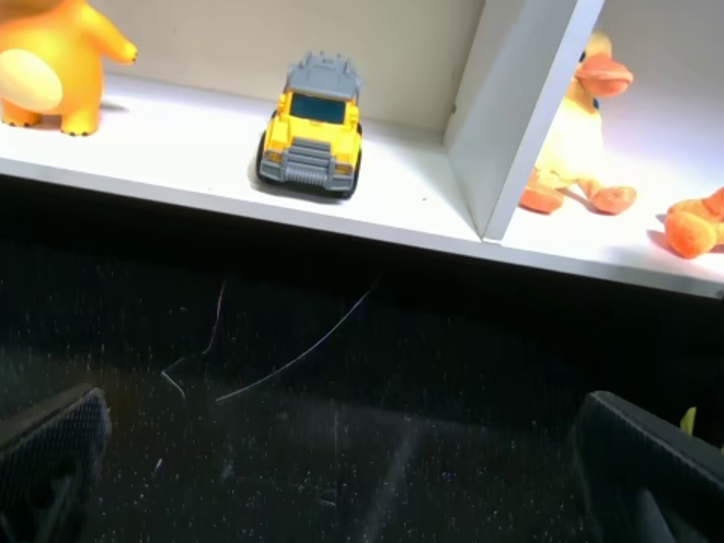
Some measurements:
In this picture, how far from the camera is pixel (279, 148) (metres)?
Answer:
0.279 metres
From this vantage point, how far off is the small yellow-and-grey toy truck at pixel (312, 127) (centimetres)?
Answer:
28.2 centimetres
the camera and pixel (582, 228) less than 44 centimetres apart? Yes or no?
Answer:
yes
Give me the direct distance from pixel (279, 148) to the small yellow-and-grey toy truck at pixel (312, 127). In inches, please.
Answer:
0.9 inches
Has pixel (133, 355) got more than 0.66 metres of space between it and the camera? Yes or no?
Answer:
no
